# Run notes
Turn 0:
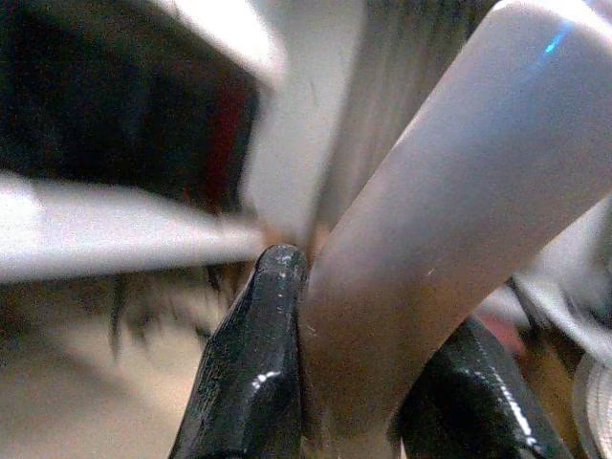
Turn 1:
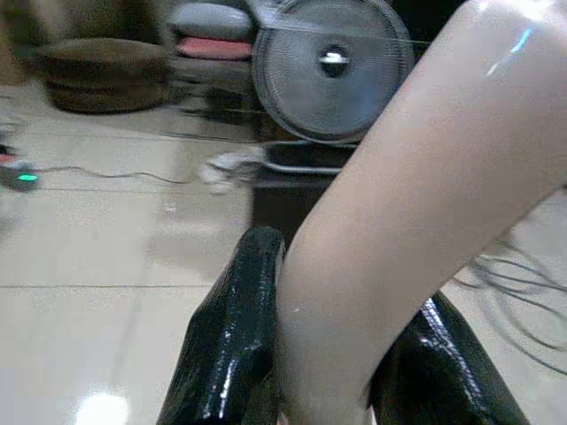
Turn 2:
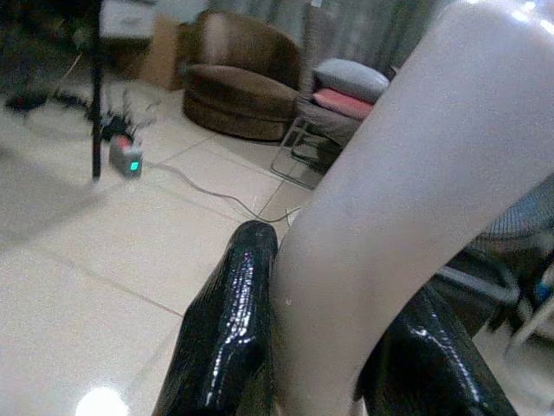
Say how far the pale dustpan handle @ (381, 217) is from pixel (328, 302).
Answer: Roughly 1.8 centimeters
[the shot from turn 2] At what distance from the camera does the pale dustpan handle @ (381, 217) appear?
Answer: Roughly 5.7 centimeters
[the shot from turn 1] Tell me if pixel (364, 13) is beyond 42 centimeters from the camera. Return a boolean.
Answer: True
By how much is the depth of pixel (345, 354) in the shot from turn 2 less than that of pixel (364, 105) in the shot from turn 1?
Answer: 94.9 centimeters
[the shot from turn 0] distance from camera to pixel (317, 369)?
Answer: Roughly 6.3 centimeters
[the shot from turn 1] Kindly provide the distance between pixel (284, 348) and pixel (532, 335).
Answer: Roughly 122.2 centimeters
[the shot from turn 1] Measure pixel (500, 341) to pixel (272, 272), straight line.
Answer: Roughly 114.9 centimeters
